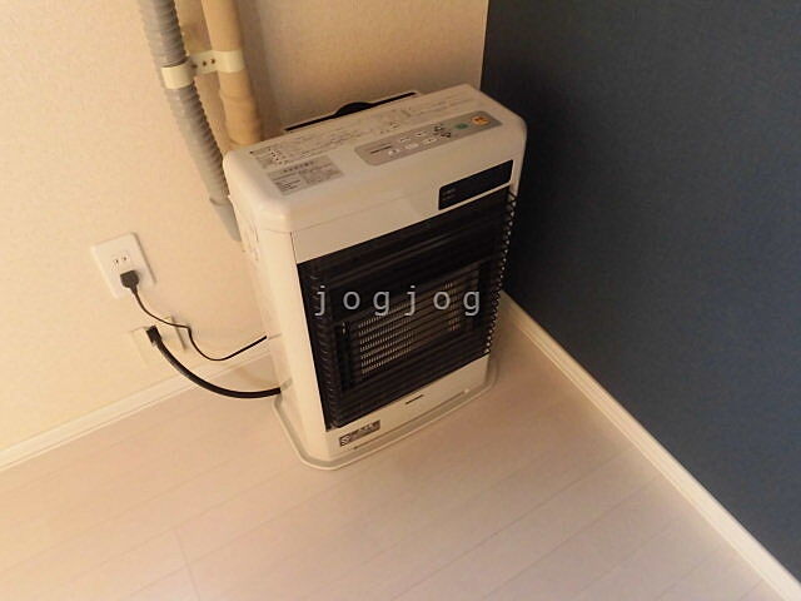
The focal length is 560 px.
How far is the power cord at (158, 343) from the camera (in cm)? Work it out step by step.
Edges: (120, 274), (280, 393)
Physical size ≈ 39.0 cm
Size in the image = √((280 - 120)² + (393 - 274)²) = 199 px
Distance from the camera = focal length × physical size / size in the image = 560 × 39.0 / 199 = 109.7 cm
